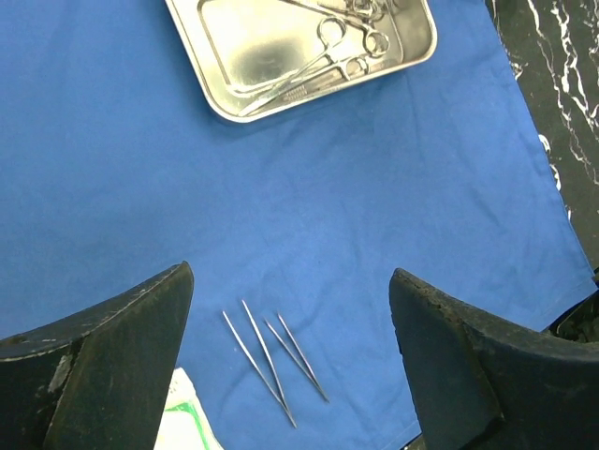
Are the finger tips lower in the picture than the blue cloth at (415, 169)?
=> yes
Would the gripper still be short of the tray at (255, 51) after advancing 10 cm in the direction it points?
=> yes
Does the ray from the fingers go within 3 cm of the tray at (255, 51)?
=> no
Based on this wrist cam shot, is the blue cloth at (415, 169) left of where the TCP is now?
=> no
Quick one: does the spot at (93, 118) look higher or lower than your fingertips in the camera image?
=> higher
